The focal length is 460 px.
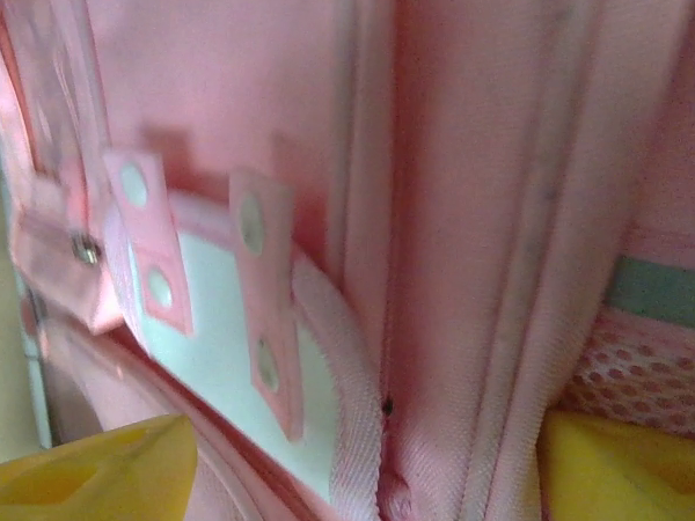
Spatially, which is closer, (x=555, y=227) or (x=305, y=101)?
(x=555, y=227)

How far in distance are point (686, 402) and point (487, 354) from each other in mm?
31

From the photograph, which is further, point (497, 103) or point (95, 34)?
point (95, 34)

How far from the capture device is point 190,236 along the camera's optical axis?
12.9 cm

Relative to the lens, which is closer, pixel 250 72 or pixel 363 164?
pixel 363 164

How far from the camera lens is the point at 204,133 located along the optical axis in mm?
135

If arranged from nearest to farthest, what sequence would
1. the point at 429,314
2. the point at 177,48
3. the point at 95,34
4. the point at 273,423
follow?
1. the point at 429,314
2. the point at 273,423
3. the point at 177,48
4. the point at 95,34

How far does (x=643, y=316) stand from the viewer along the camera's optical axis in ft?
0.235

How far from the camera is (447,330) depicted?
0.088m

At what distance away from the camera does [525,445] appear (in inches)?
3.22

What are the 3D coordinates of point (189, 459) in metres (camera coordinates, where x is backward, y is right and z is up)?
(-0.092, -0.032, -0.040)

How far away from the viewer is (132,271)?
15.7cm

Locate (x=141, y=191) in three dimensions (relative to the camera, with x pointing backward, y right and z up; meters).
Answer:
(-0.141, -0.063, 0.021)

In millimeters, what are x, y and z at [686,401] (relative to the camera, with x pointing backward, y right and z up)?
(-71, 54, -22)

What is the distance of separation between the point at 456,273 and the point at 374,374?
0.089ft

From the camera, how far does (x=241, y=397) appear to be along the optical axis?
0.125 meters

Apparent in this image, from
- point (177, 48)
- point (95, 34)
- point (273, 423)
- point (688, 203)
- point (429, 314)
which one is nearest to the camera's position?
point (688, 203)

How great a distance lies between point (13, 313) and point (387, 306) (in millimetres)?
626

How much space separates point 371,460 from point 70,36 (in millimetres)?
194

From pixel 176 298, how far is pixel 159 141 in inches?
2.09

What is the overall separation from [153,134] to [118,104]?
0.088ft

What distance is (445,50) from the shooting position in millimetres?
81

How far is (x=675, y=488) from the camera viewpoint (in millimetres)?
64
